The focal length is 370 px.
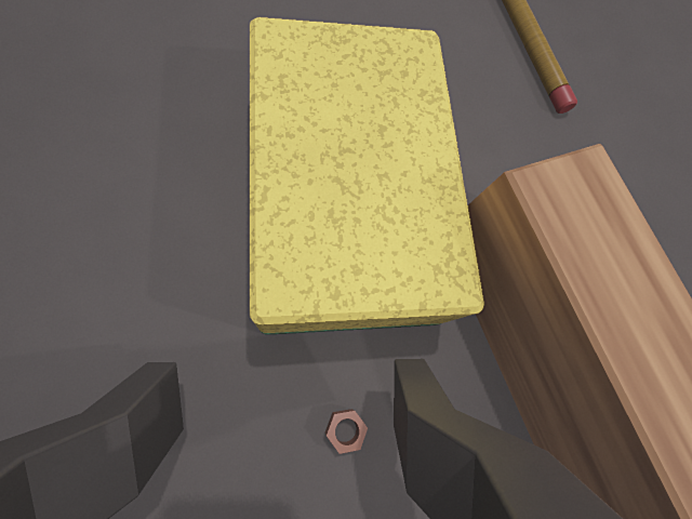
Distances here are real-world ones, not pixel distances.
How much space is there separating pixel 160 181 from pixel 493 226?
13.1 centimetres

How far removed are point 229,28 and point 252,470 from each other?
19.2cm

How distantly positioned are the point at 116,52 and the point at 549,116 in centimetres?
21.1

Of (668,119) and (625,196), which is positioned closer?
(625,196)

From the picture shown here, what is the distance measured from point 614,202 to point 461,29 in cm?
13.9

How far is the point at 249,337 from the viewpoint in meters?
0.142

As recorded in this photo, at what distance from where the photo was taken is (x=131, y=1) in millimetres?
176

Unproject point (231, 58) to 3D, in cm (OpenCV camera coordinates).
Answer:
(-5.3, -9.4, 17.5)

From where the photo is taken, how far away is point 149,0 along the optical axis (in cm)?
17.8

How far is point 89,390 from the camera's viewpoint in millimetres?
129

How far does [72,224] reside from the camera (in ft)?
0.472

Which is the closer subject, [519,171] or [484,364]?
[519,171]

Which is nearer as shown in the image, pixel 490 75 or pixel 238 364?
pixel 238 364

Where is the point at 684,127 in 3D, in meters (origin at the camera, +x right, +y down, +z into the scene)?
(0.187, -0.073, 0.207)

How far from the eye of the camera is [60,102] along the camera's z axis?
15.7cm

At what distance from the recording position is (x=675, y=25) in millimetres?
230

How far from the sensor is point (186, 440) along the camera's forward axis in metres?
0.129
